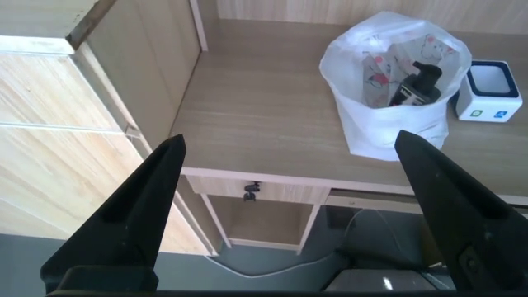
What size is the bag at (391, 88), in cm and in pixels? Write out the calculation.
True size ≈ 23.6 cm
Edges: (320, 65), (446, 106)
Apparent size = √((446 - 320)² + (106 - 65)²) = 133 px
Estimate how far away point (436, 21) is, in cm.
67.6
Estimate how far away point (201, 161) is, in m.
0.484
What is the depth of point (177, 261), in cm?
105.0
